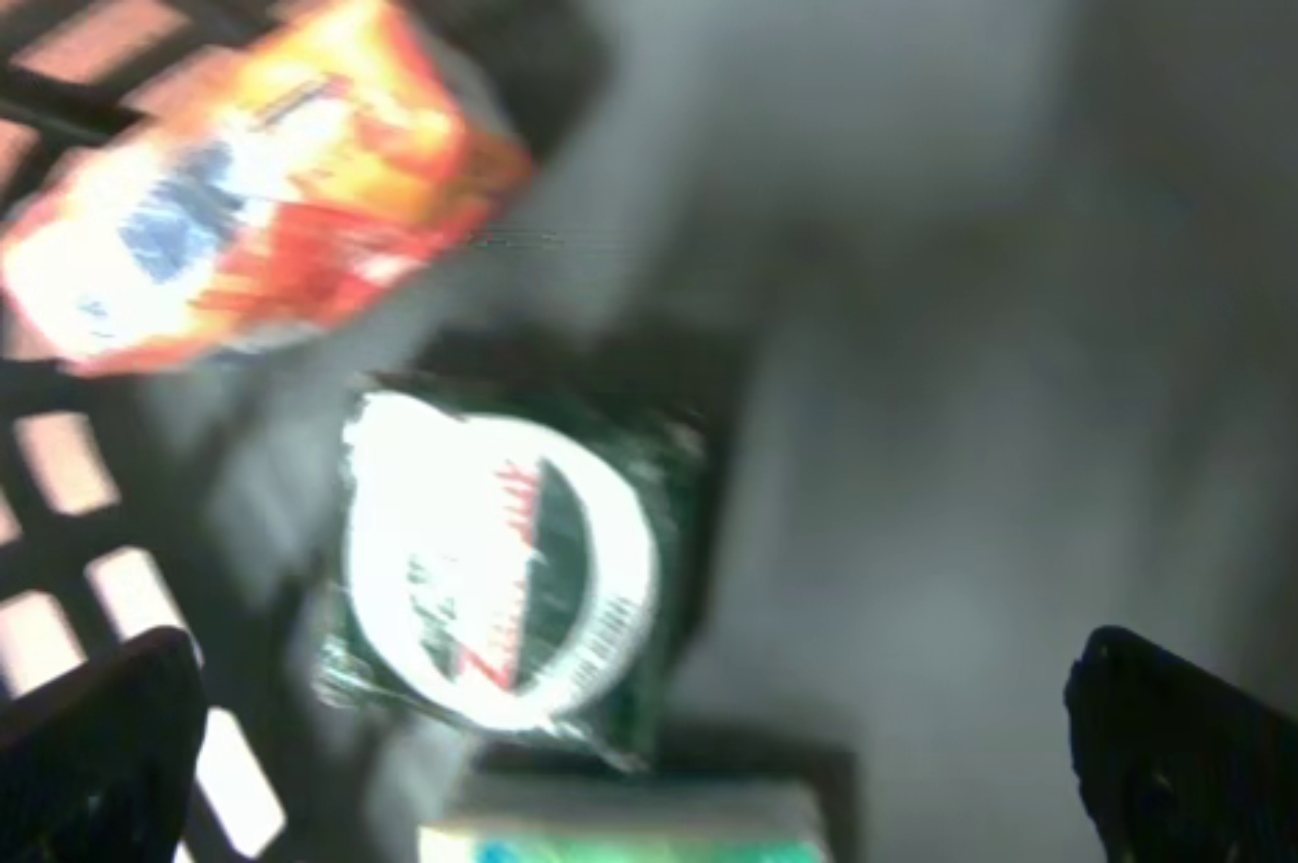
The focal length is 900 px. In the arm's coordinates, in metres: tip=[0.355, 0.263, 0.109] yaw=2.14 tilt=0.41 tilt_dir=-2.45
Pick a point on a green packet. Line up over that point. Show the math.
Green packet: at (518, 490)
Going straight down, the gripper lands at: (639, 538)
Gap right in the image ≈ -0.022 m
Gap up in the image ≈ 0.007 m
Image right, in the arm's axes = (cos(yaw), sin(yaw)) = (cos(2.14), sin(2.14)) = (-0.539, 0.842)
Image up, in the arm's axes = (-sin(yaw), cos(yaw)) = (-0.842, -0.539)
Move = gap right · image right + gap up · image up = -0.022 · (-0.539, 0.842) + 0.007 · (-0.842, -0.539) = (0.006, -0.022) m
New position = tip + move = (0.355, 0.263) + (0.006, -0.022) = (0.361, 0.241) m
Length of the move = √(0.006² + (-0.022)²) = 0.023 m
Lined up before moving (within 0.02 m)? 0.023 ≥ 0.02, so no
